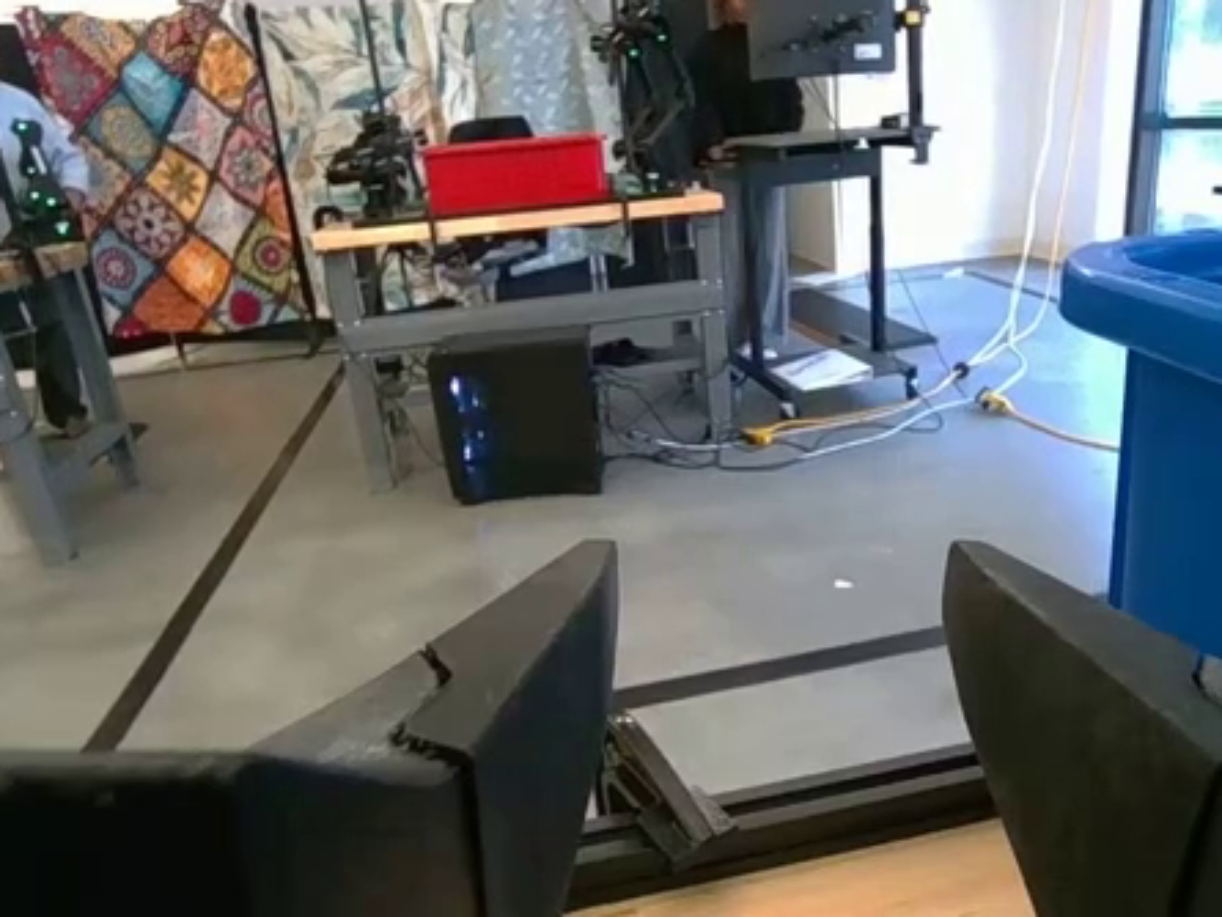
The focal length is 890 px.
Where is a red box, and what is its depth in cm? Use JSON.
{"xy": [525, 174], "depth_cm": 267.5}
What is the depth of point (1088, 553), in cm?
218.5
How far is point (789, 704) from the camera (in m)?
1.702
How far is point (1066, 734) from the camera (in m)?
0.078
